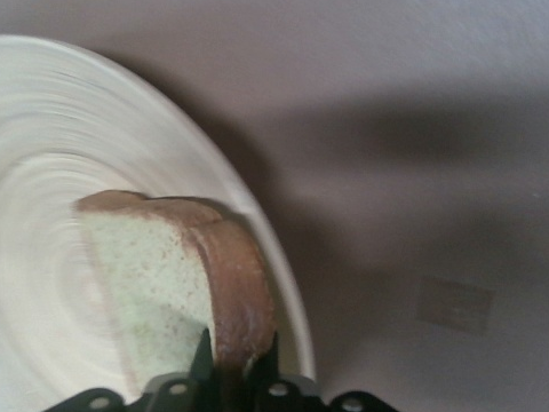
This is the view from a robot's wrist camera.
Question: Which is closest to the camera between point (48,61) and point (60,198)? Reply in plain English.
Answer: The nearer one is point (48,61).

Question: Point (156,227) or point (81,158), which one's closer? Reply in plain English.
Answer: Point (156,227) is closest.

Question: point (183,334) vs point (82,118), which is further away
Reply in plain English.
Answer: It would be point (82,118).

